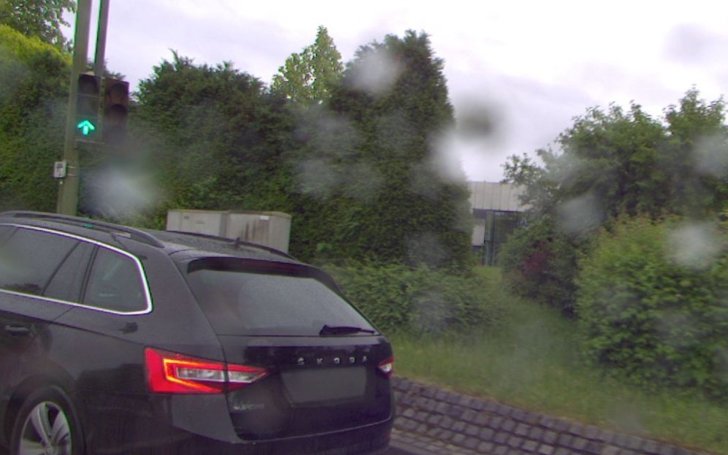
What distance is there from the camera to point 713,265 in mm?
6766

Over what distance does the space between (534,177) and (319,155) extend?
620 cm

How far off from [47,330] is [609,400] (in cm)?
410

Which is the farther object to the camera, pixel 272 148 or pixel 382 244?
pixel 272 148

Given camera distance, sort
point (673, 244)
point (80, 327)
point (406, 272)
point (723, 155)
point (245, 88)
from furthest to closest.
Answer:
point (245, 88) → point (723, 155) → point (406, 272) → point (673, 244) → point (80, 327)

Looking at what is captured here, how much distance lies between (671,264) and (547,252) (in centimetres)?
770

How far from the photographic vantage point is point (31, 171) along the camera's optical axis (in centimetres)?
1361

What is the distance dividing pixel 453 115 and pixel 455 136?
30 centimetres

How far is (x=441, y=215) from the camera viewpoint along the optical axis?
9835 mm

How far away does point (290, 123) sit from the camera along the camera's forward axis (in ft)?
38.1

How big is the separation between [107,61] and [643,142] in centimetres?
964

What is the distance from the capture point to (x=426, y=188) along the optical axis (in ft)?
32.1

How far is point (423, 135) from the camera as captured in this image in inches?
401

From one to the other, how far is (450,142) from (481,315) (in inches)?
102

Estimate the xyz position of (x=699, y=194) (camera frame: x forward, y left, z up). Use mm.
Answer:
(10790, -5320, 534)

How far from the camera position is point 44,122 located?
14175 millimetres

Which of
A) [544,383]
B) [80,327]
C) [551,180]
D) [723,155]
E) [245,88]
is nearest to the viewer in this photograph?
[80,327]

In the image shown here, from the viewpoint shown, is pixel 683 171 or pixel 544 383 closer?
pixel 544 383

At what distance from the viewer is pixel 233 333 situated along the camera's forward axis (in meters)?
3.55

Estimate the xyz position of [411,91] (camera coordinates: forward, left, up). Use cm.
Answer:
(1043, -70, 185)

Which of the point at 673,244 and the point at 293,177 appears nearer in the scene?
the point at 673,244

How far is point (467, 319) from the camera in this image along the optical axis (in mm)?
9114

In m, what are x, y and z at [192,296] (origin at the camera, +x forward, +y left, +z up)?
(3.67, 0.80, -0.33)
